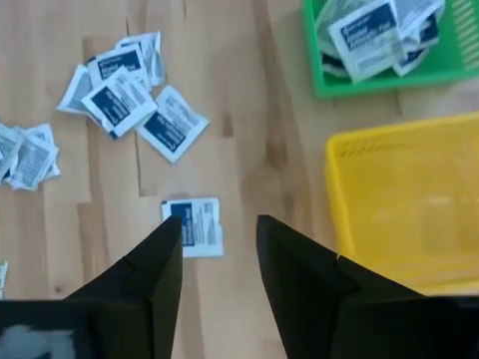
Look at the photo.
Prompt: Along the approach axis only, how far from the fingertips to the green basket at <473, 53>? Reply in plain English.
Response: The approach-axis offset between the TCP and the green basket at <473, 53> is 18.6 centimeters.

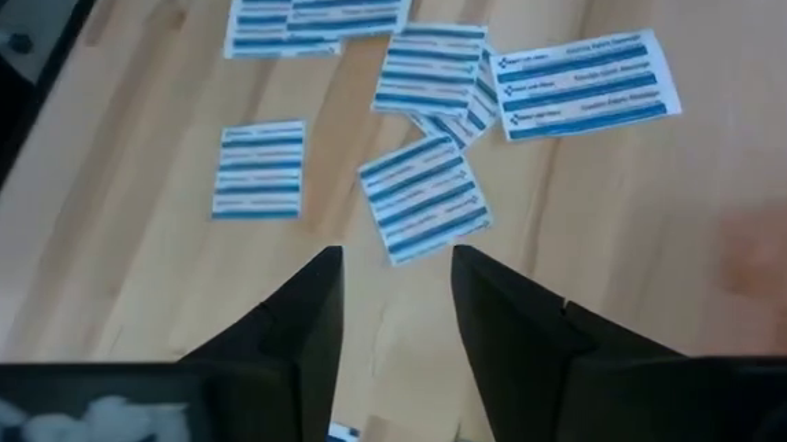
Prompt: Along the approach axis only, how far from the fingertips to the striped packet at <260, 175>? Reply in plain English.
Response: The approach-axis offset between the TCP and the striped packet at <260, 175> is 17.6 centimeters.

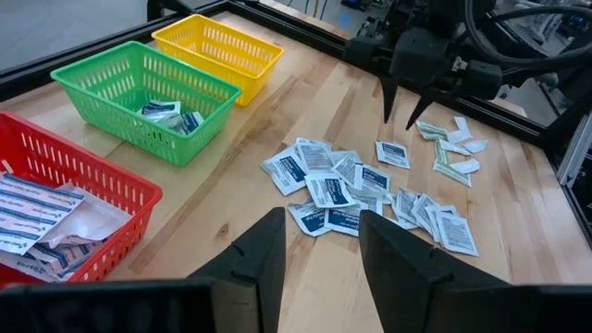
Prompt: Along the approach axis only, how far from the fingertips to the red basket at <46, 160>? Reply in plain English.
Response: The approach-axis offset between the TCP and the red basket at <46, 160> is 13.7 centimeters.

